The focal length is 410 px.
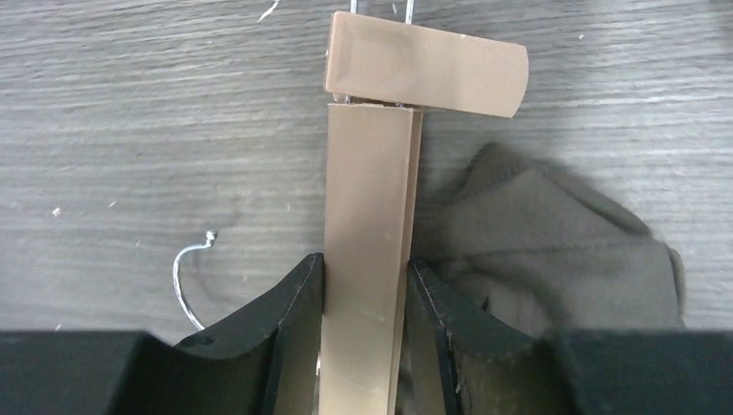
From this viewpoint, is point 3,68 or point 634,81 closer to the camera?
point 634,81

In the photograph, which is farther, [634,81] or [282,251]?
[282,251]

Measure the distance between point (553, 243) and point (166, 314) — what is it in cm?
18.4

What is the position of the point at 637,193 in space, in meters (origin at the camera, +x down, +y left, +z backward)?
(-0.005, -0.092, -0.138)

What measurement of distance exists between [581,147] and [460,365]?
0.106m

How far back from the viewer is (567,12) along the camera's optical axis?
0.130m

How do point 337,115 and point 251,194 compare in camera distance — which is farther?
point 251,194

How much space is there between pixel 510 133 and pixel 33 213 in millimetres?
235

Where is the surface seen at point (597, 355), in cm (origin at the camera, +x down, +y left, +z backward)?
(1.2, -1.9, -3.3)

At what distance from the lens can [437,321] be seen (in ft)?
0.283

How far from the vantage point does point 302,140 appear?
0.539ft

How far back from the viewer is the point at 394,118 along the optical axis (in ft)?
0.383

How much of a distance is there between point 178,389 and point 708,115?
0.523 feet

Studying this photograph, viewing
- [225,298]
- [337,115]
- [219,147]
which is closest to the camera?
[337,115]

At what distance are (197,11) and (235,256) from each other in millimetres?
102

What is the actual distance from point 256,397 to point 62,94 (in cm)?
19.3

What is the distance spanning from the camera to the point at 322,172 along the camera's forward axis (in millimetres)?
166

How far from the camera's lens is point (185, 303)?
0.203 meters

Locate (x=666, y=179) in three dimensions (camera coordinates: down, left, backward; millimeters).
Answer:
(-9, -100, -134)

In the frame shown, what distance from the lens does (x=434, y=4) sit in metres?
0.139

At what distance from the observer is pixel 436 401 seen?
8.1 centimetres

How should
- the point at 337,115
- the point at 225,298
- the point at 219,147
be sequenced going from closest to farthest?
the point at 337,115 → the point at 219,147 → the point at 225,298

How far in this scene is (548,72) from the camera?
13.5 cm
